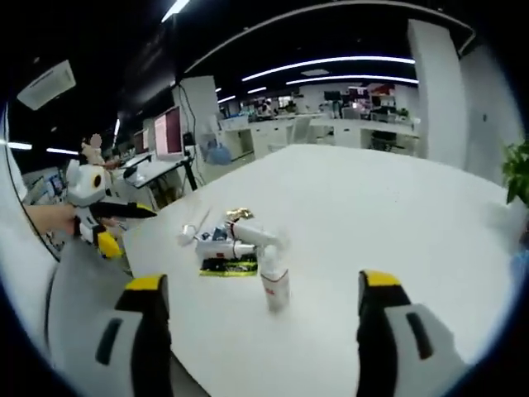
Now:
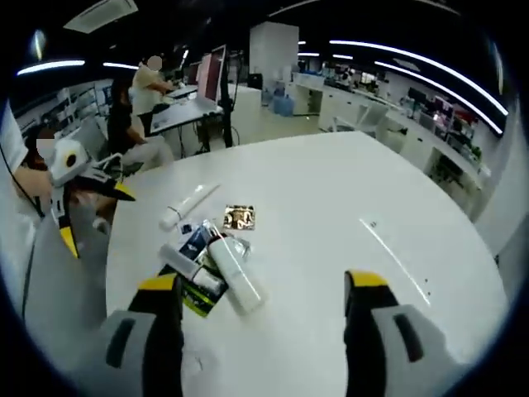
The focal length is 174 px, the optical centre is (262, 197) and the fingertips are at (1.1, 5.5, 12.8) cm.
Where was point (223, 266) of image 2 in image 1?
[252, 240]
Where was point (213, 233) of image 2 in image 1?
[230, 223]
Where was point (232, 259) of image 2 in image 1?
[257, 232]
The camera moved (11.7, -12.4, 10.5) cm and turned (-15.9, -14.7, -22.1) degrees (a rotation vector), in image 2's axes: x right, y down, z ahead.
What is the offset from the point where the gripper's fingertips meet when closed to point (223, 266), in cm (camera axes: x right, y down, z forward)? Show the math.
In image 1: (252, 240)
Lens distortion: too large to triangulate
Depth by eye ≈ 23.9 cm
Right of the camera ≈ -5.8 cm
Down from the camera ≈ 10.3 cm
From the fingertips = (right, down, depth) - fingertips = (-5.8, 10.3, 23.9) - (1.1, 5.5, 12.8) = (-6.9, 4.8, 11.1) cm
Is that point where the fingertips would close? no
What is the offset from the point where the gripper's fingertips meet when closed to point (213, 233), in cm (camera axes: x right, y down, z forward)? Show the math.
In image 1: (230, 223)
Lens distortion: small
Without the rotation = (230, 223) rotated by (15.9, 14.7, 22.1) degrees = (276, 170)
Disparity in x = 276 - 213 = 63 px
Pixels from centre = 276 - 262 = 14 px
Depth = (focal length · move right - pixels from centre · move ahead) / disparity = (174 · 11.7 - 14 · 10.5) / 63 = (2035.8 - 147) / 63 = 1888.8 / 63 = 30.0 cm
Right of the camera ≈ -8.9 cm
Down from the camera ≈ 6.5 cm
From the fingertips = (right, down, depth) - fingertips = (-8.9, 6.5, 30.0) - (1.1, 5.5, 12.8) = (-10.0, 1.0, 17.2) cm
Is that point where the fingertips would close? no
